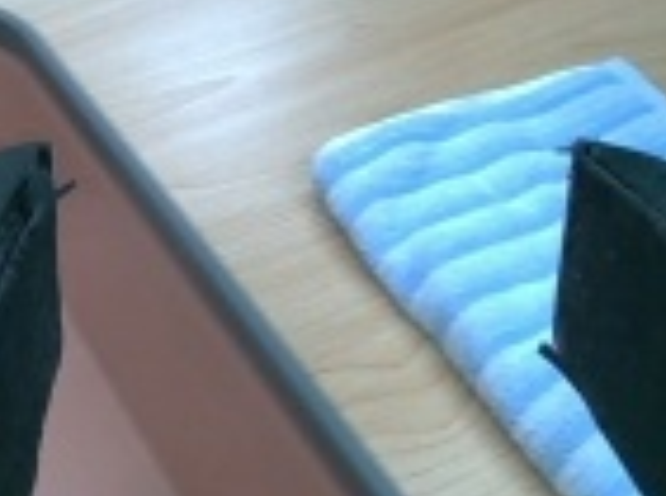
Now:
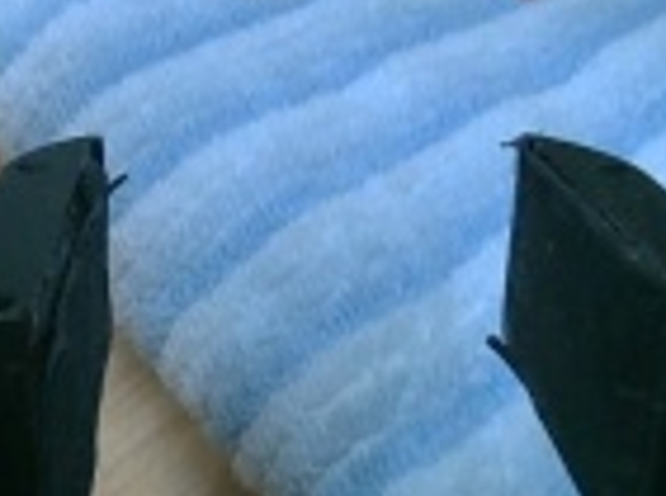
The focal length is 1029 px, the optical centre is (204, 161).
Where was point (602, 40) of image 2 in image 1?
out of view
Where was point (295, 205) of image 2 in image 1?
out of view
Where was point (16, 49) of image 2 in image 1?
[542, 388]
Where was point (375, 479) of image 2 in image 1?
out of view
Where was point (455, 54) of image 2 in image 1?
out of view
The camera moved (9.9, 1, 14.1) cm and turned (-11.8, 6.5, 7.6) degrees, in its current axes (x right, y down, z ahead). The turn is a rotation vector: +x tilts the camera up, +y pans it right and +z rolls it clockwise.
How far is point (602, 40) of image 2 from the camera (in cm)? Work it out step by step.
In image 1: out of view, so can't triangulate
Depth by eye ≈ 18.5 cm
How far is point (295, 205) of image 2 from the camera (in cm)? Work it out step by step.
In image 1: out of view, so can't triangulate
Depth by eye ≈ 15.3 cm
